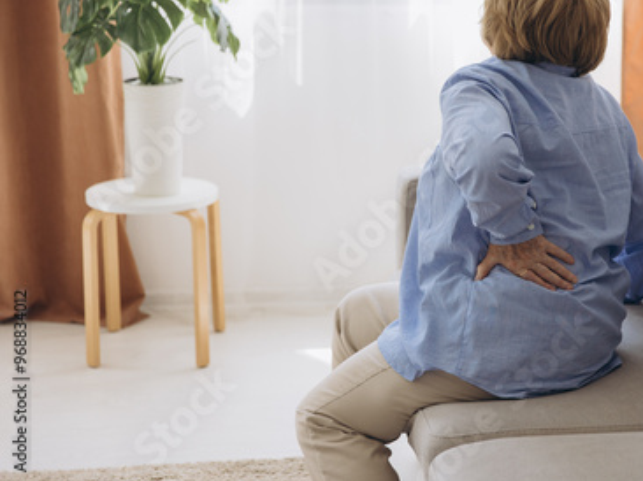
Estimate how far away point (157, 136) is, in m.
2.574
